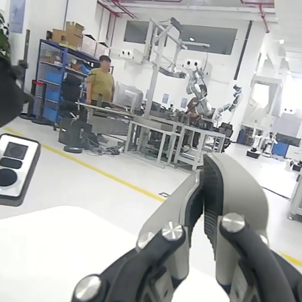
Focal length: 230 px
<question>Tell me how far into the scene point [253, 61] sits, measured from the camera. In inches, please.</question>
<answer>~233.2 inches</answer>
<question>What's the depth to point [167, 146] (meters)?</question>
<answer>~4.299 meters</answer>
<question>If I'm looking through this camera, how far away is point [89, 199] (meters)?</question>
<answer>~2.279 meters</answer>
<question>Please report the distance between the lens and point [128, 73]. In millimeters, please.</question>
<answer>~6442 millimeters</answer>
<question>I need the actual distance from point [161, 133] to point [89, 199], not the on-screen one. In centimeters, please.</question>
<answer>~230.9 centimeters</answer>
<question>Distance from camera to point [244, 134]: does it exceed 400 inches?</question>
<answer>no</answer>
